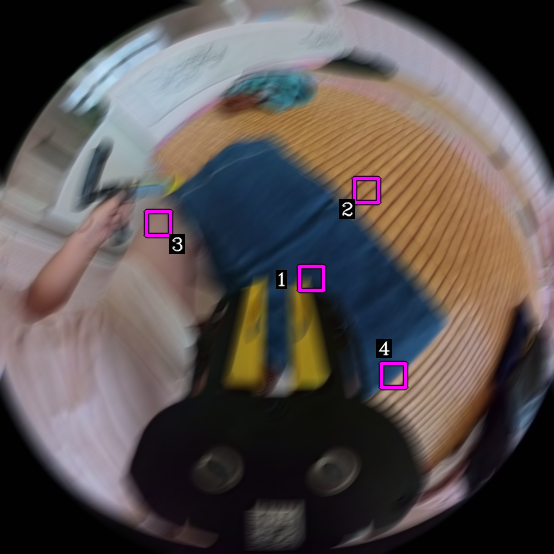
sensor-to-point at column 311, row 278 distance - 11 inches.
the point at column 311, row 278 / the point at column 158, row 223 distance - 17 inches.
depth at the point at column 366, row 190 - 11 inches.
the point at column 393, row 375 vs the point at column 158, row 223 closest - The point at column 393, row 375.
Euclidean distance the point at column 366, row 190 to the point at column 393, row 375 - 14 inches.
